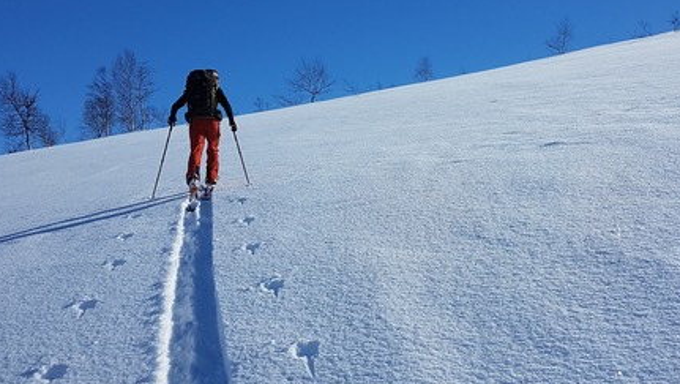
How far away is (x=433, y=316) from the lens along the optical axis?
9.15 ft

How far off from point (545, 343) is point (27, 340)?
2.92m

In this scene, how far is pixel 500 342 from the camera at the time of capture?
245 cm

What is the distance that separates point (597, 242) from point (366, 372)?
1.66m

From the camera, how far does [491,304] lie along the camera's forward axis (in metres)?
2.78

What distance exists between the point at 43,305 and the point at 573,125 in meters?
5.64

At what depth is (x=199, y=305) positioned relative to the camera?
3.61 m

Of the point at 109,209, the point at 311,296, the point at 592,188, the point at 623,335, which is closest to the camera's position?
the point at 623,335

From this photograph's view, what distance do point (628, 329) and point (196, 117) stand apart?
5.64 m

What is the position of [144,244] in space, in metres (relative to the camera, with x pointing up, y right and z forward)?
(-0.46, -1.67, 5.07)

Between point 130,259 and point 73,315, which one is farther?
point 130,259

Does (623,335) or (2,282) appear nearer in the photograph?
(623,335)

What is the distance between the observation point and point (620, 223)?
3322 mm

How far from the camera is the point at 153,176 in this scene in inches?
337

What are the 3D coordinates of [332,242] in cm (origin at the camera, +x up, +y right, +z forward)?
(-38, -4, 418)

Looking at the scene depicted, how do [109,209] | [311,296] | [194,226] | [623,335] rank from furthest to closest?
1. [109,209]
2. [194,226]
3. [311,296]
4. [623,335]

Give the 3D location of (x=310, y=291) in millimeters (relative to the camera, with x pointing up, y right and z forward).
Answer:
(-610, -169, 3415)

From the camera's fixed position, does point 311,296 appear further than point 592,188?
No

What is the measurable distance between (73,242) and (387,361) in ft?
13.0

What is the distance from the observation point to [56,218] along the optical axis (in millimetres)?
6617

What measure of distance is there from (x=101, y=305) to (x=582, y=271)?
3.01 meters

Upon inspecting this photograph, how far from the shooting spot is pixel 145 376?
111 inches

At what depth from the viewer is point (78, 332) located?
3445 mm
